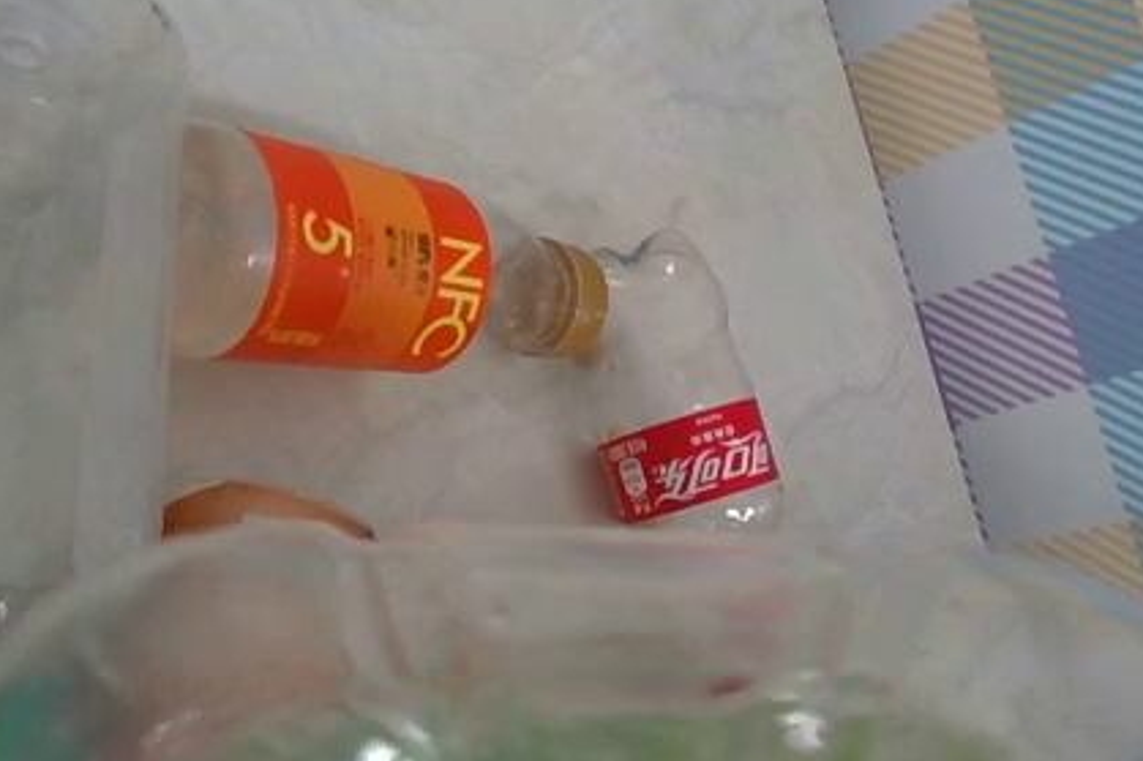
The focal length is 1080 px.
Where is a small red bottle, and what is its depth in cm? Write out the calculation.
Pixel: (686, 462)
Opposite edges: (630, 255), (707, 531)
Apparent size = √((707 - 630)² + (531 - 255)²) = 287 px
Real size ≈ 10.4 cm
Depth = focal length × real size / apparent size = 1080 × 10.4 / 287 = 39.1 cm
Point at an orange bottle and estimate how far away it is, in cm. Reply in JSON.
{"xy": [339, 257], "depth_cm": 26.6}
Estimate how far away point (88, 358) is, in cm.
21.4
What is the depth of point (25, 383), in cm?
20.3
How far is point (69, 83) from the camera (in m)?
0.221
